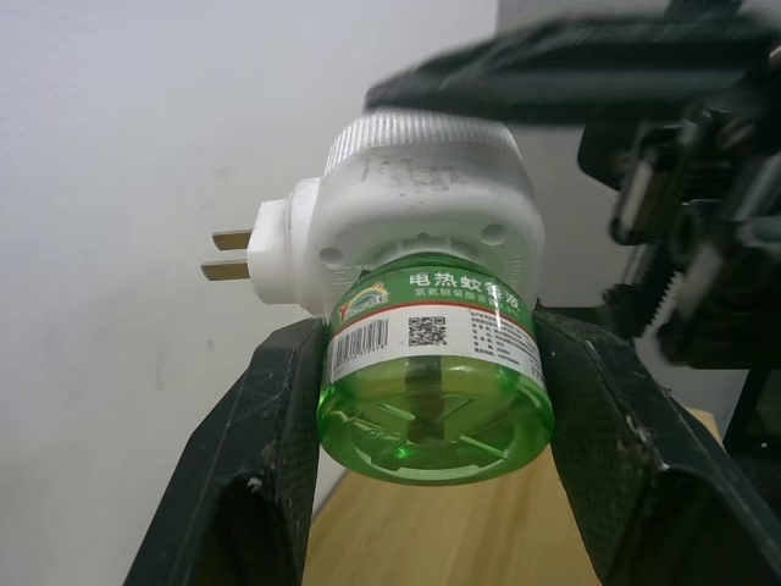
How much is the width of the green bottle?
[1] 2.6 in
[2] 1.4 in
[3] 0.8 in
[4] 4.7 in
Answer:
[2] 1.4 in
